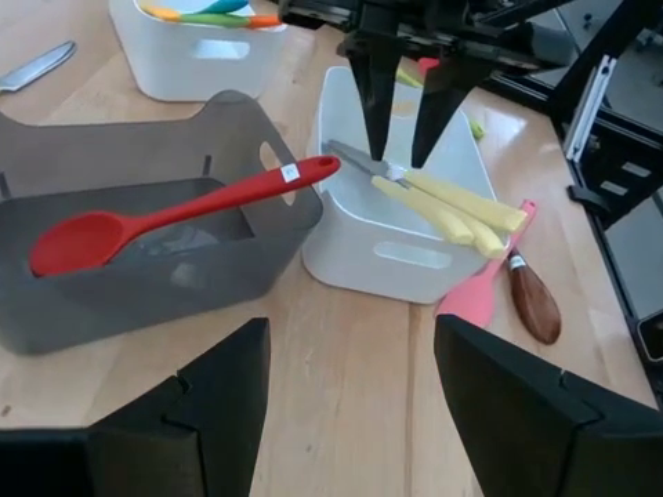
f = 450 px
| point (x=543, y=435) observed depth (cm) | 6.5 |
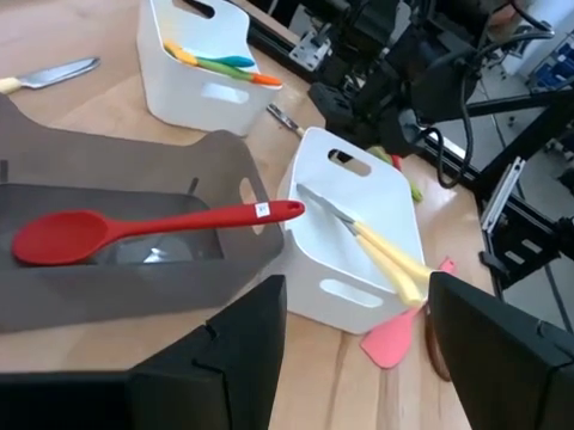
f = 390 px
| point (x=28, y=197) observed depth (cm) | 31.2 |
